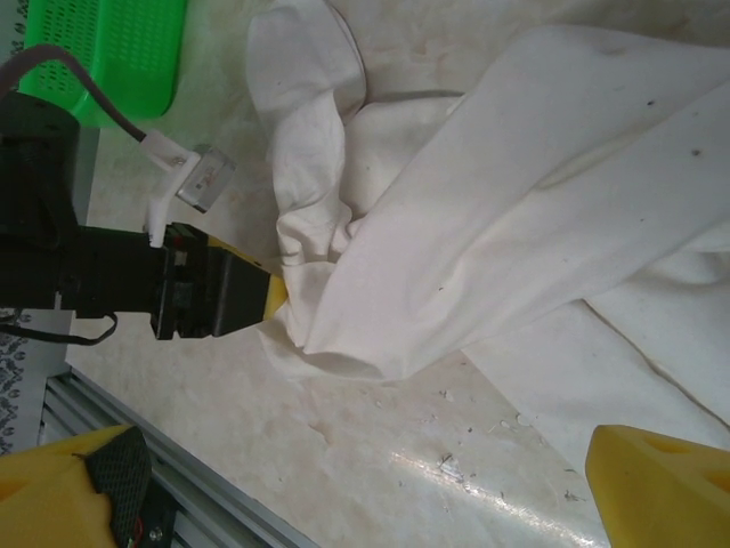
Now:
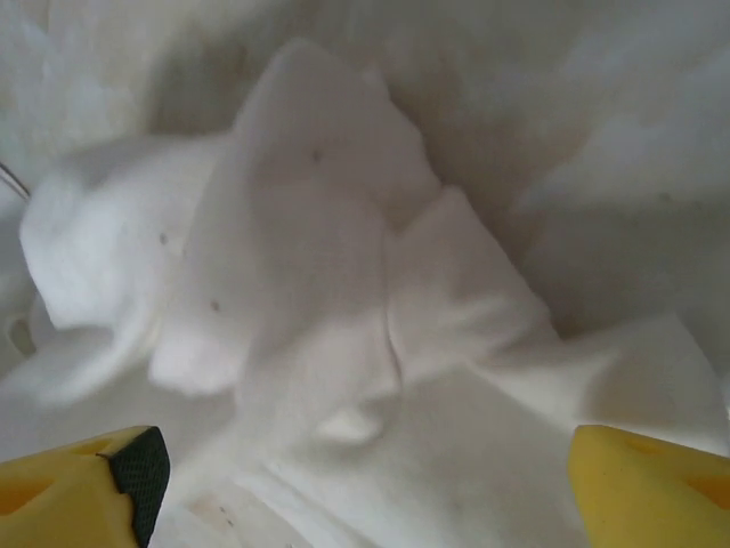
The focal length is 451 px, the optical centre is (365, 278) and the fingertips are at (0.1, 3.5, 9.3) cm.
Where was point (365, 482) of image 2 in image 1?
[697, 304]
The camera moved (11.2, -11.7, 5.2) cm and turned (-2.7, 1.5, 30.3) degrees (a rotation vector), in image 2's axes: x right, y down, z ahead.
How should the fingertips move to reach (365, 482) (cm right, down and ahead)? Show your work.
Same point in image 1: (697, 304)
Lens distortion: small
With the camera's turn undone = (697, 304) rotated by (2.7, -1.5, -30.3) degrees = (645, 117)
Parallax in y = 117 - 482 = -365 px
Pixels from centre = 117 - 278 = -161 px
Depth = (focal length · move down - pixels from centre · move ahead) / parallax = (451 · (-11.7) - (-161) · 5.2) / (-365) = (-5276.7 - (-837.2)) / (-365) = -4439.5 / (-365) = 12.2 cm
Right of the camera = (x - centre x) · depth / focal length = (365 - 365) · 12.2 / 451 = 0.0 cm
Down from the camera = (y - centre y) · depth / focal length = (482 - 278) · 12.2 / 451 = 5.5 cm
Offset = (right, down, depth) - fingertips = (0.0, 5.5, 12.2) - (0.1, 3.5, 9.3) = (-0.1, 2.0, 2.9) cm
Between the fingers? no
